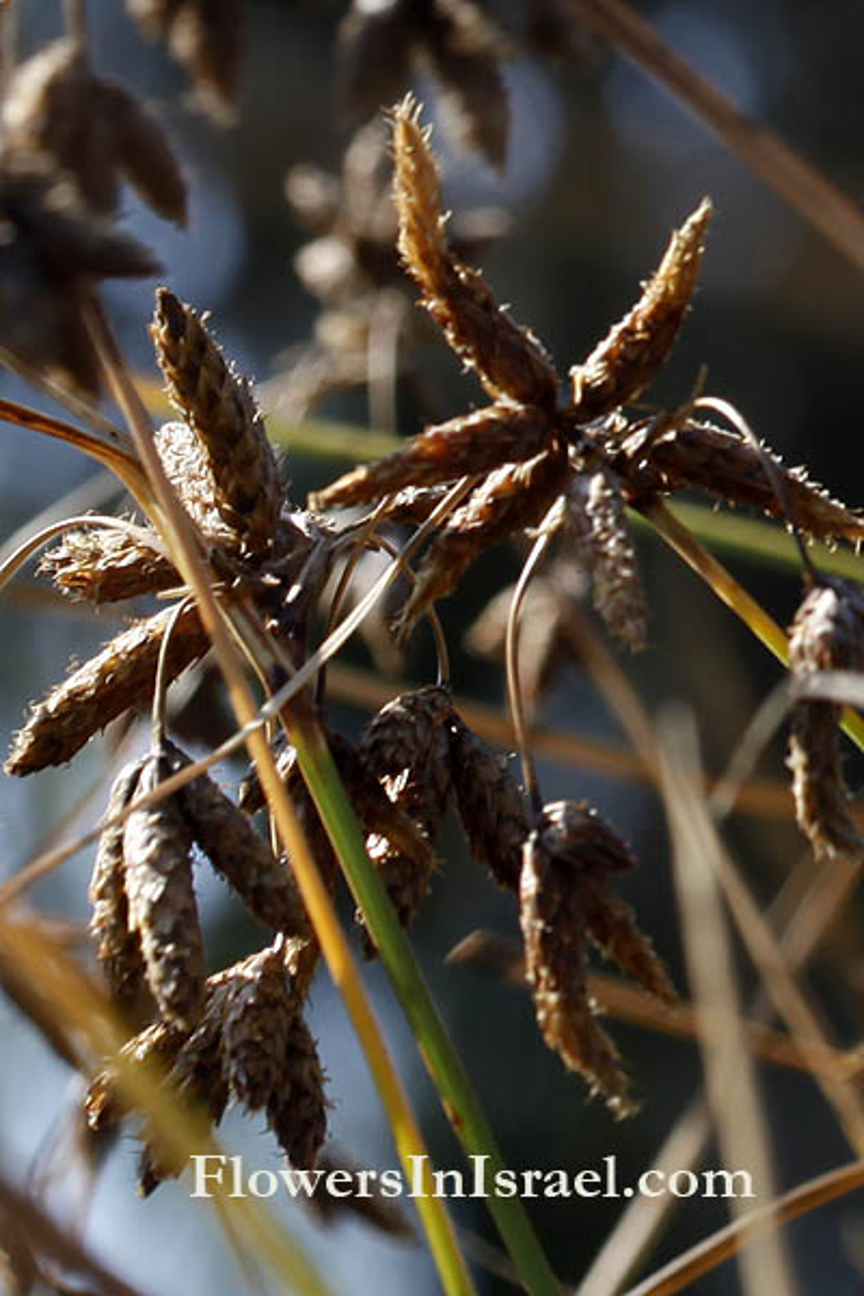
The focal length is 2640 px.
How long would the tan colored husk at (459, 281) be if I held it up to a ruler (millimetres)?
20
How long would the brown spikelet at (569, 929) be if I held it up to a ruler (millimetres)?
18
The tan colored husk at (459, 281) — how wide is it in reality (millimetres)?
4
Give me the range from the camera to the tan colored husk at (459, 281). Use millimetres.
164
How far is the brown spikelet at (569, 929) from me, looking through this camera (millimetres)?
154
